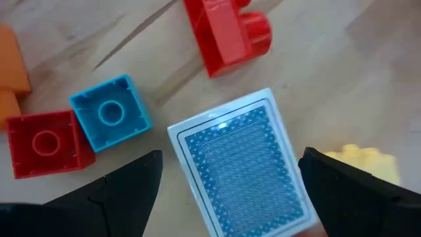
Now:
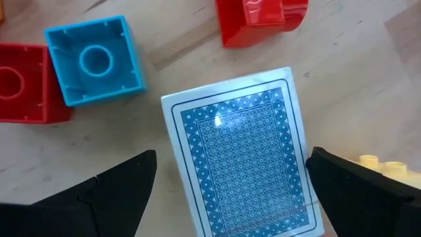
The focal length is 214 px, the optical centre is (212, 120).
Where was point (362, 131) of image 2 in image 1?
[341, 125]
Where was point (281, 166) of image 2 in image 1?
[273, 170]
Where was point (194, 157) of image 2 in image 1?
[200, 173]
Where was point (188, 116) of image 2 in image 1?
[191, 140]
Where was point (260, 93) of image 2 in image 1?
[247, 113]
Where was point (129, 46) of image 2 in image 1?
[135, 97]
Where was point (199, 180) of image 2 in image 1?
[207, 190]
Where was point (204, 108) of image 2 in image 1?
[203, 132]
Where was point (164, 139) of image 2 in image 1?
[174, 162]
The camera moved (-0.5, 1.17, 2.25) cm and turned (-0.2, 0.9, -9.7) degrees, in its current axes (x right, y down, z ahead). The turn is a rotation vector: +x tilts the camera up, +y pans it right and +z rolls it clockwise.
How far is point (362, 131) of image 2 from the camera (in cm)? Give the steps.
Same point in image 1: (341, 125)
Lens distortion: small
With the camera's turn undone = (341, 125) rotated by (0.2, -0.9, 9.7) degrees = (334, 145)
Parallax in x = 334 - 362 = -28 px
Pixels from centre = 334 - 212 = 122 px
Depth = (focal length × move right - pixels from centre × move ahead) / parallax = (214 × (-0.5) - 122 × 2.25) / (-28) = (-107 - 274.5) / (-28) = -381.5 / (-28) = 13.6 cm
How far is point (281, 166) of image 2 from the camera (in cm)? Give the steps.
Same point in image 1: (273, 170)
Lens distortion: small
With the camera's turn undone = (273, 170) rotated by (0.2, -0.9, 9.7) degrees = (260, 178)
Parallax in x = 260 - 281 = -21 px
Pixels from centre = 260 - 212 = 48 px
Depth = (focal length × move right - pixels from centre × move ahead) / parallax = (214 × (-0.5) - 48 × 2.25) / (-21) = (-107 - 108) / (-21) = -215 / (-21) = 10.2 cm
